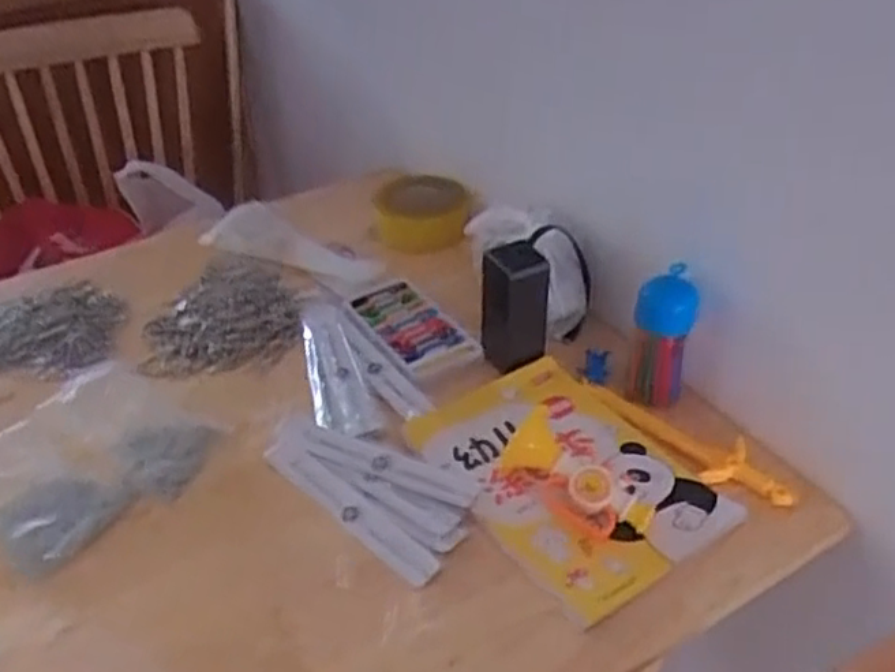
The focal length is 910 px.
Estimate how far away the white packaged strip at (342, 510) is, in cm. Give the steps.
Edges: (274, 444), (432, 579)
True size ≈ 17.7 cm
Apparent size = sqrt((432 - 274)^2 + (579 - 444)^2) = 208 px
Distance from the camera = focal length * true size / apparent size = 910 * 17.7 / 208 = 77.4 cm
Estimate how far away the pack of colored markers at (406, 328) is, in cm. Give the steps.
Edges: (375, 286), (459, 367)
True size ≈ 12.4 cm
Apparent size = sqrt((459 - 375)^2 + (367 - 286)^2) = 117 px
Distance from the camera = focal length * true size / apparent size = 910 * 12.4 / 117 = 96.4 cm
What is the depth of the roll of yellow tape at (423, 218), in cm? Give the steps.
Edges: (374, 208), (472, 208)
True size ≈ 12.0 cm
Apparent size = 472 - 374 = 98 px
Distance from the camera = focal length * true size / apparent size = 910 * 12.0 / 98 = 111.4 cm
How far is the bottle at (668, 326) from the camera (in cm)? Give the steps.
Edges: (677, 262), (645, 405)
True size ≈ 13.3 cm
Apparent size = sqrt((677 - 645)^2 + (405 - 262)^2) = 147 px
Distance from the camera = focal length * true size / apparent size = 910 * 13.3 / 147 = 82.3 cm
